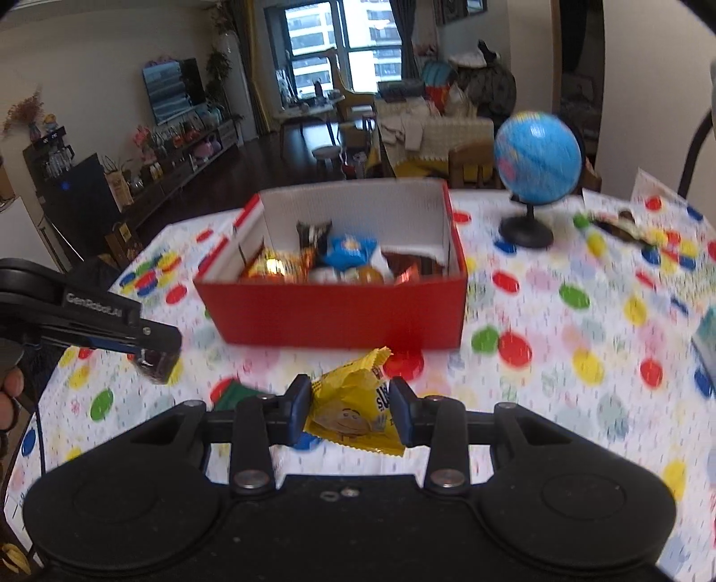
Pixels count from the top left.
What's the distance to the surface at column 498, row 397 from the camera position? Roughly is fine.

The surface at column 498, row 397 sits about 30 cm away.

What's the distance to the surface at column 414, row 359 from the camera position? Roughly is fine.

The surface at column 414, row 359 sits about 35 cm away.

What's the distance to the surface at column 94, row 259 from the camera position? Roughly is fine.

The surface at column 94, row 259 sits about 64 cm away.

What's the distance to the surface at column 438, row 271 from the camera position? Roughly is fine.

The surface at column 438, row 271 sits about 39 cm away.

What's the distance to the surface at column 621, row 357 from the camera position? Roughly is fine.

The surface at column 621, row 357 sits about 30 cm away.

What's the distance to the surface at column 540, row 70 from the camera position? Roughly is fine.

The surface at column 540, row 70 sits about 141 cm away.

